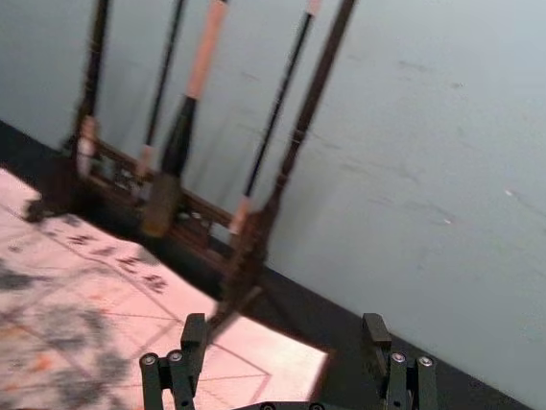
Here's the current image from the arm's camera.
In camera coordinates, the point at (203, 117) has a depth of 49.1 centimetres.
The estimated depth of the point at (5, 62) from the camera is 60.9 centimetres.
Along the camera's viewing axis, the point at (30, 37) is 57.8 centimetres out.
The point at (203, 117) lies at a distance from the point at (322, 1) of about 19.8 centimetres.
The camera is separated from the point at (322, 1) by 40.3 centimetres.
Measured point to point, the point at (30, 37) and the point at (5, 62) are 7.5 centimetres apart.
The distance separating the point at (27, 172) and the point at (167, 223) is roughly 28.4 centimetres.
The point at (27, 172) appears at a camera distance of 51.4 centimetres.
